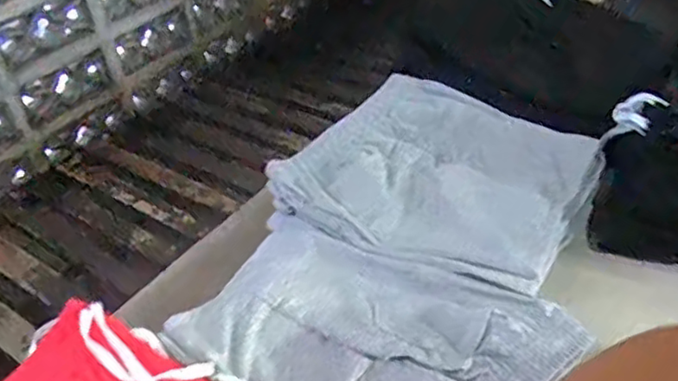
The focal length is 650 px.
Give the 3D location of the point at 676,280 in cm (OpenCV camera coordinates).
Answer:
(41.8, 11.2, 80.0)

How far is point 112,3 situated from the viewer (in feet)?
8.813

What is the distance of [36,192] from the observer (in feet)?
8.109

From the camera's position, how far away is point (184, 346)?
0.730 meters

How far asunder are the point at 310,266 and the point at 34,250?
1768 mm

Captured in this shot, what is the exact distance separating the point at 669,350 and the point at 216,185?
2345mm

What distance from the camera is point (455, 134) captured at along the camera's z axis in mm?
939

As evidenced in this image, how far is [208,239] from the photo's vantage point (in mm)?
2007

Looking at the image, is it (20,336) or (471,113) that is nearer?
(471,113)

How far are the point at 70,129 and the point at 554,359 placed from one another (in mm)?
2457

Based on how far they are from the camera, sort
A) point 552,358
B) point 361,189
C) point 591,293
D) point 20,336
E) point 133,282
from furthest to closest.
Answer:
point 133,282
point 20,336
point 361,189
point 591,293
point 552,358

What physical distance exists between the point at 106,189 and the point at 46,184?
260mm

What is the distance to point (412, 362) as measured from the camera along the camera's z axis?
0.710m

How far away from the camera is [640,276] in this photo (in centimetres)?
80.9

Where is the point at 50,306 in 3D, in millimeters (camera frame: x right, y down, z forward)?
(-917, 367, 2055)

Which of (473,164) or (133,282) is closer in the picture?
(473,164)

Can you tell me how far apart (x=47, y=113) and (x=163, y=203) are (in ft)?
1.988

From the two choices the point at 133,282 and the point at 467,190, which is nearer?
the point at 467,190

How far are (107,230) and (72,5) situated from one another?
3.062 feet

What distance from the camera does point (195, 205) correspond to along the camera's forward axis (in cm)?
238.2

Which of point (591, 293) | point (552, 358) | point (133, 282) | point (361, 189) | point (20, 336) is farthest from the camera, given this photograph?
point (133, 282)

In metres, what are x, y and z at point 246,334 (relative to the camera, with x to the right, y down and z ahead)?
(-0.106, 0.166, 0.747)

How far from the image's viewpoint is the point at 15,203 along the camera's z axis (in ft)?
8.044
